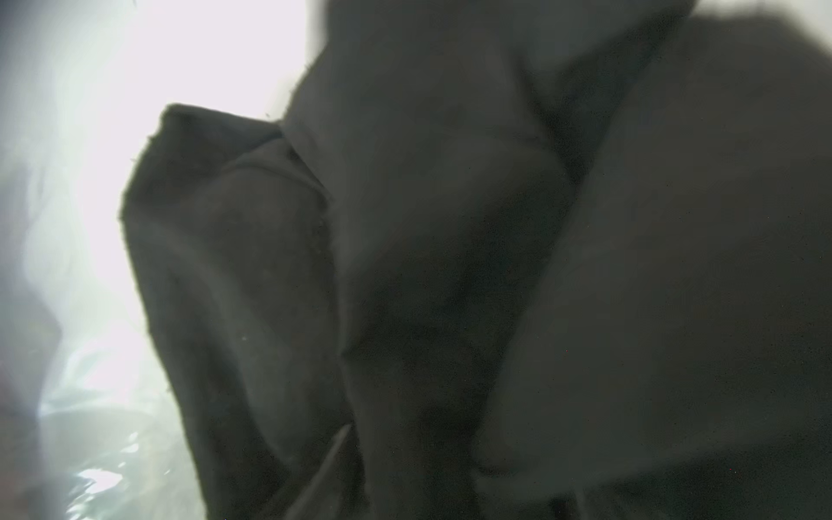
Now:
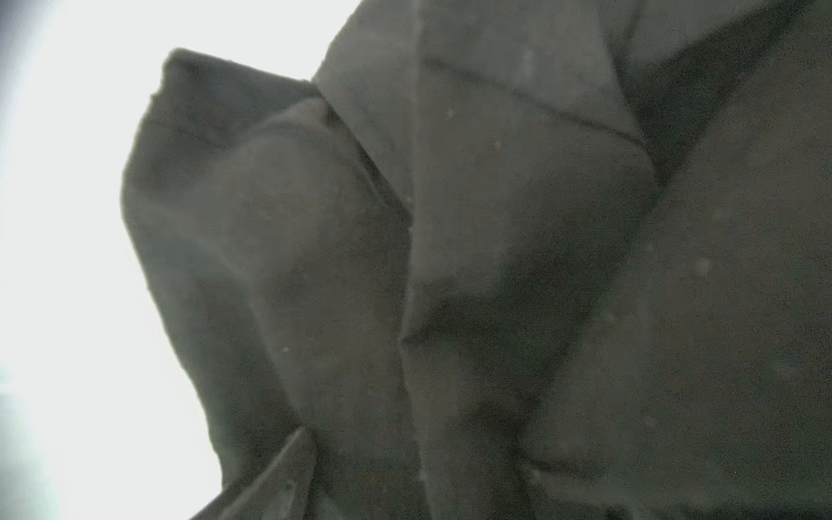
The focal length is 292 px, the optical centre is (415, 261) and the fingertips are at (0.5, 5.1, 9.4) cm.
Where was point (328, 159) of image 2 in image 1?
[290, 183]
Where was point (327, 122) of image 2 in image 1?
[288, 156]
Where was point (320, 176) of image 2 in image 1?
[283, 196]
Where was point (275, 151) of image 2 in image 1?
[247, 179]
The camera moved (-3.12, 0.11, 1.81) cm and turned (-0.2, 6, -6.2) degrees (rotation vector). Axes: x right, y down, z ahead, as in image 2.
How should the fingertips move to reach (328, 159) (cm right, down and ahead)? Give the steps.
Same point in image 1: (290, 183)
Lens distortion: small
With the camera's turn undone = (290, 183) rotated by (0.2, -6, 6.2) degrees = (262, 162)
Shift in x = 262 − 328 = -66 px
Pixels from centre = 262 − 415 = -153 px
Depth = (focal length × move right − pixels from centre × move ahead) / shift = (292 × (-3.12) − (-153) × 1.81) / (-66) = (-911.04 − (-276.93)) / (-66) = -634.11 / (-66) = 9.6 cm
Right of the camera ≈ -2.9 cm
Down from the camera ≈ -3.1 cm
Offset = (right, down, depth) − fingertips = (-2.9, -3.1, 9.6) − (0.5, 5.1, 9.4) = (-3.4, -8.2, 0.2) cm
If I closed now, would that point be between the fingertips? no
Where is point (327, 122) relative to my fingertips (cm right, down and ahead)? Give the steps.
Same point in image 1: (288, 156)
Lens distortion: small
With the camera's turn undone = (288, 156) rotated by (0.2, -6, 6.2) degrees = (263, 134)
Shift in x = 263 − 327 = -64 px
Pixels from centre = 263 − 415 = -152 px
Depth = (focal length × move right − pixels from centre × move ahead) / shift = (292 × (-3.12) − (-152) × 1.81) / (-64) = (-911.04 − (-275.12)) / (-64) = -635.92 / (-64) = 9.9 cm
Right of the camera ≈ -3.0 cm
Down from the camera ≈ -4.4 cm
Offset = (right, down, depth) − fingertips = (-3.0, -4.4, 9.9) − (0.5, 5.1, 9.4) = (-3.5, -9.5, 0.5) cm
If I closed now, would that point be between the fingertips? no
